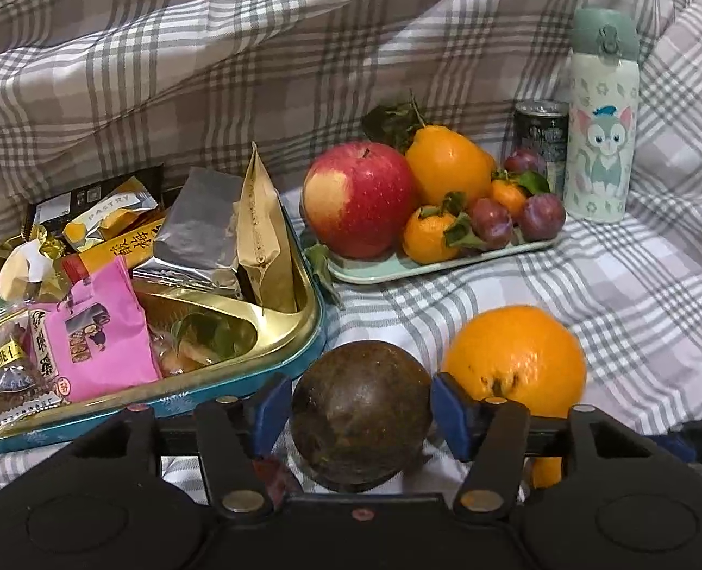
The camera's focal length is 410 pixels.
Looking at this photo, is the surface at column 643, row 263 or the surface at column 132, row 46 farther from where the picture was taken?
surface at column 643, row 263

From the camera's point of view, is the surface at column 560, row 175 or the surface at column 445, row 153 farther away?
surface at column 560, row 175

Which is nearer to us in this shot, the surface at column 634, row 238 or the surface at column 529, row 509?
surface at column 529, row 509

